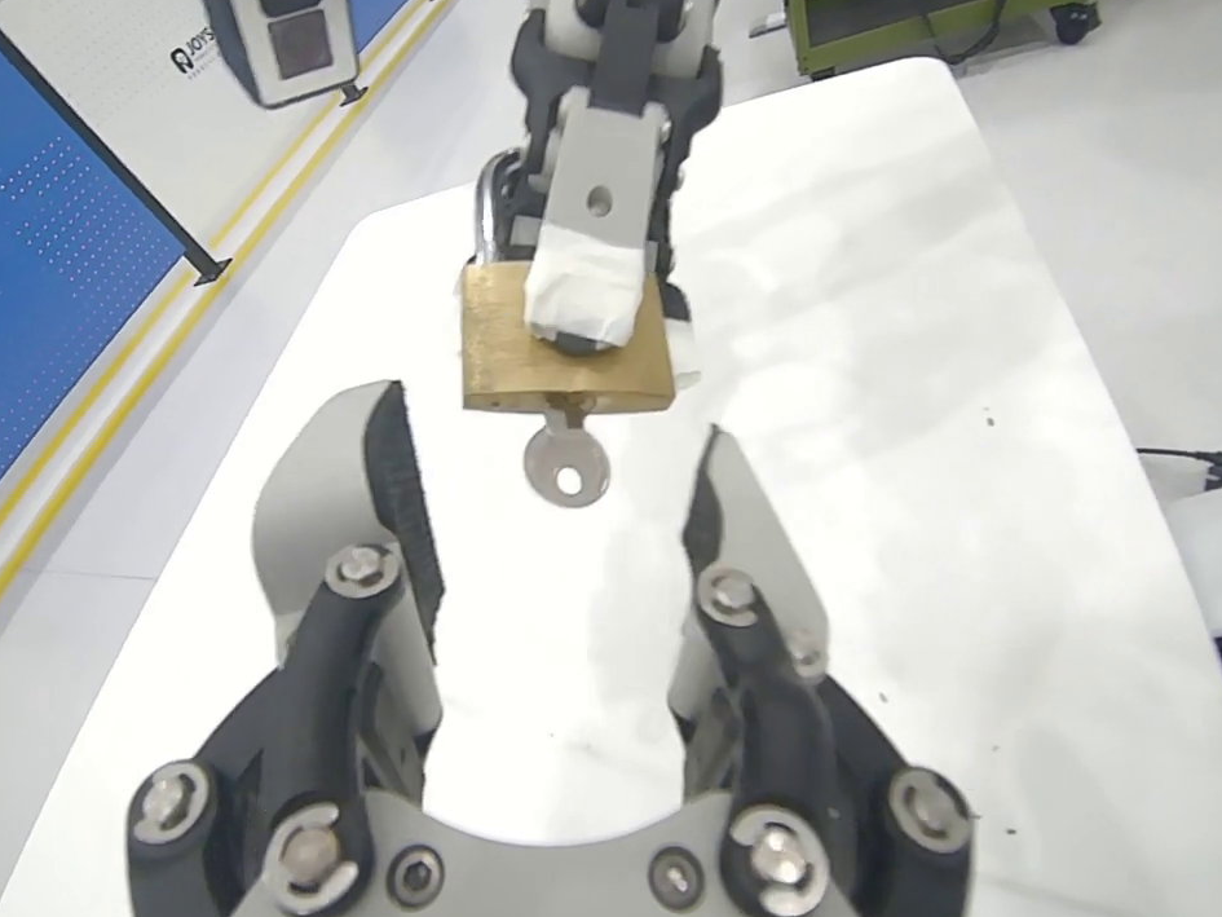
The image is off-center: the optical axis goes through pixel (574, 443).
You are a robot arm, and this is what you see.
### x, y, z in centimeters of the key relative to the camera (x right, y down, z forward)?
(0.0, 0.6, 14.1)

### how far is the padlock from the camera along each axis (x right, y down, z forward)? give three numbers in centimeters.
(-1.2, -1.9, 12.8)

